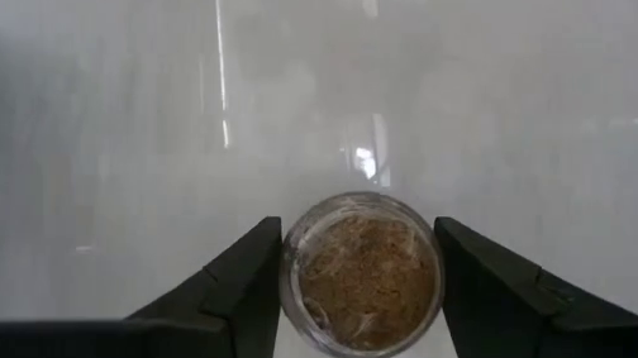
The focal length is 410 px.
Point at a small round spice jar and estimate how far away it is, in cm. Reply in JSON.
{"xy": [358, 271], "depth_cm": 8.7}
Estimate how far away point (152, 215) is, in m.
0.167
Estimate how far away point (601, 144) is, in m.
0.174
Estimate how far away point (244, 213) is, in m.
0.168
